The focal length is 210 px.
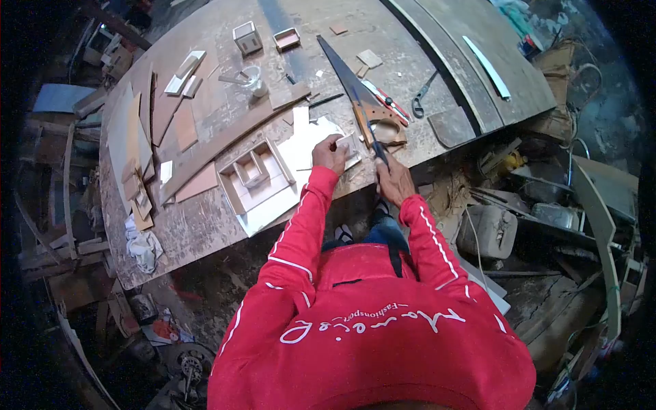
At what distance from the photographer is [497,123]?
514 millimetres

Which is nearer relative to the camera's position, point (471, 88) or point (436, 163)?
point (471, 88)

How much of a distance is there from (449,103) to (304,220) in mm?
581

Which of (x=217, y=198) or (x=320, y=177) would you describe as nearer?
(x=320, y=177)

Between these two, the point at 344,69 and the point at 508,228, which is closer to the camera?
the point at 344,69

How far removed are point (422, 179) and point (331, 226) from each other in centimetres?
69.1

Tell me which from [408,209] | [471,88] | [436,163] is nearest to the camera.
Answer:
[408,209]

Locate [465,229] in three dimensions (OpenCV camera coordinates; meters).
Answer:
(0.855, 0.169, 1.186)

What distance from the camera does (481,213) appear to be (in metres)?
1.008

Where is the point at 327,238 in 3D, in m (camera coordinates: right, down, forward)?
(-0.048, 0.218, 1.288)

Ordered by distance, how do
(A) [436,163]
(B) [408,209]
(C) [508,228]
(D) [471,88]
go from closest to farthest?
(B) [408,209], (D) [471,88], (C) [508,228], (A) [436,163]

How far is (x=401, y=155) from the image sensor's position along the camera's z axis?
550 mm

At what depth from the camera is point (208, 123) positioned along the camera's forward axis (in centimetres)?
55.8

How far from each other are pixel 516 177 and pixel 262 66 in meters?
1.500

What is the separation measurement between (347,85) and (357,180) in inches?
11.20

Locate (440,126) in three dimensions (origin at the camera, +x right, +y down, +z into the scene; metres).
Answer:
(0.312, -0.226, 0.535)

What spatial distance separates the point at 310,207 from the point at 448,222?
124.2cm

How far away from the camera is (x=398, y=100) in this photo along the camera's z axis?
1.790 ft

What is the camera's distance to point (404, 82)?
54.9 cm

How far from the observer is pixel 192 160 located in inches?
21.69

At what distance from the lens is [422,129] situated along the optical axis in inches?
21.59

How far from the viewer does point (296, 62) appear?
55.1cm

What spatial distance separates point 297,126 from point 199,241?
0.469 m
